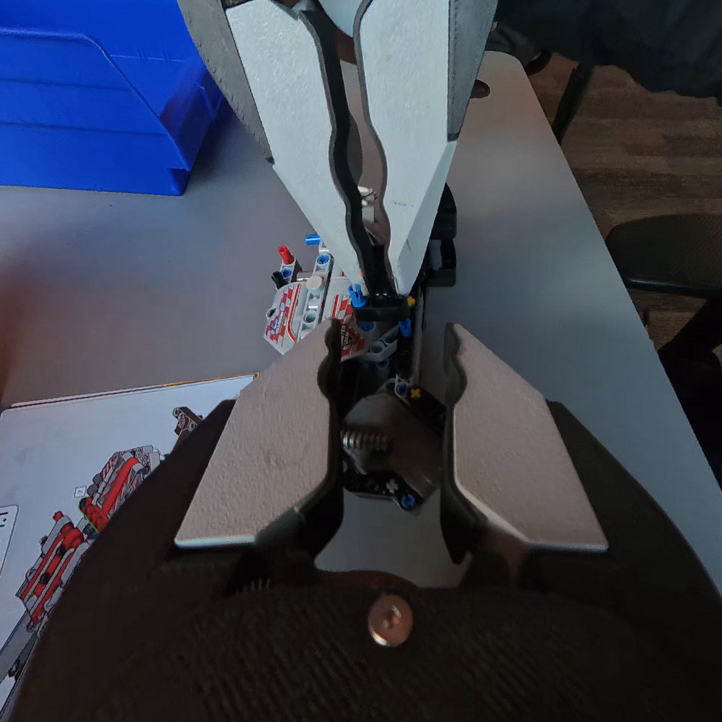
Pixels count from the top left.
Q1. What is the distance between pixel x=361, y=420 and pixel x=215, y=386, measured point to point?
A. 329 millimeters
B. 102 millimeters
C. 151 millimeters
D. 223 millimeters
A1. B

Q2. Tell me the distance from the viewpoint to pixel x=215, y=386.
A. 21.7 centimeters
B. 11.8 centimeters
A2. A

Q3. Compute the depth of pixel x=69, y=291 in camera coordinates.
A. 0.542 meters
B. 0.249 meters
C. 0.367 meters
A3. B

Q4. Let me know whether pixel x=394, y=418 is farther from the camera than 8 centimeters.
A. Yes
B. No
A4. A

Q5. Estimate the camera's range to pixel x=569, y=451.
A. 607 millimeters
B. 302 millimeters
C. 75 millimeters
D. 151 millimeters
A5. C

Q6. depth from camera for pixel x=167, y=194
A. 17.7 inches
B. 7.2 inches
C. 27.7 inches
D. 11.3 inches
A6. D

